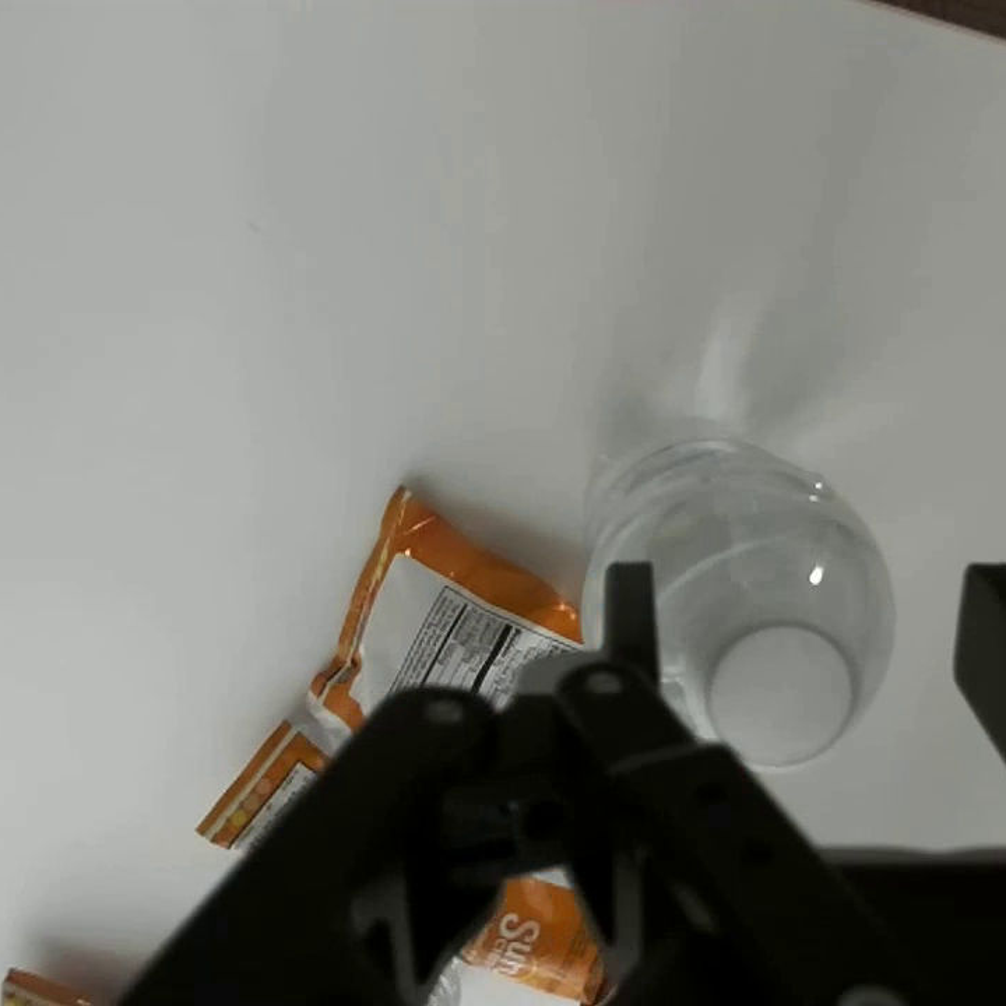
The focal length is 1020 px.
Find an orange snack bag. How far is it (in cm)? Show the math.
Pixel: (287, 763)
Opposite edges: (220, 846), (307, 738)
Span in pixels = sqrt((307 - 220)^2 + (846 - 738)^2) = 139 px
Actual span ≈ 4.8 cm
Depth = focal length * actual span / span in pixels = 1020 * 4.8 / 139 = 35.2 cm
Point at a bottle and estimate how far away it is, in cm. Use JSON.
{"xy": [820, 654], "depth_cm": 16.8}
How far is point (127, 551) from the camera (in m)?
0.349
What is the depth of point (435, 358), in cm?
34.3
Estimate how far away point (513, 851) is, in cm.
11.7
